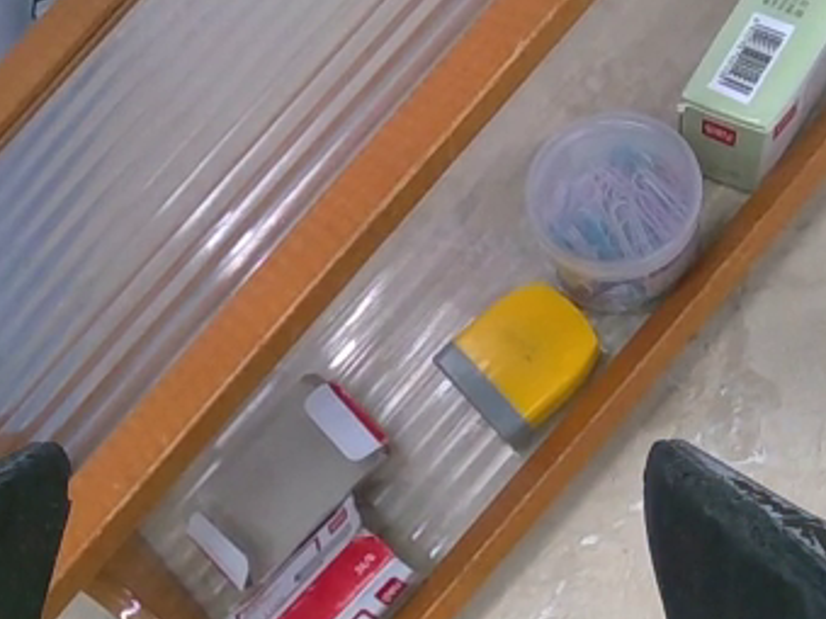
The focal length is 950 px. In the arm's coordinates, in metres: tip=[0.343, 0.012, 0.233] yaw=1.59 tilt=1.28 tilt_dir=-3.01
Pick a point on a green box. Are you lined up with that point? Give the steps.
Green box: pixel (759, 83)
Where the gripper would land if it went straight down: (583, 612)
Gap right in the picture: about 0.083 m
Gap up in the picture: about 0.160 m
Picture right, in the arm's axes = (cos(yaw), sin(yaw)) = (cos(1.59), sin(1.59)) = (-0.019, 1.000)
Picture up, in the arm's axes = (-sin(yaw), cos(yaw)) = (-1.000, -0.019)
Move = gap right * picture right + gap up * picture up = 0.083 * (-0.019, 1.000) + 0.160 * (-1.000, -0.019) = (-0.162, 0.080) m
New position = tip + move = (0.343, 0.012) + (-0.162, 0.080) = (0.181, 0.092) m
Length of the move = sqrt((-0.162)^2 + 0.080^2) = 0.181 m
Lined up (within 0.02 m)? 0.181 >= 0.02, so no
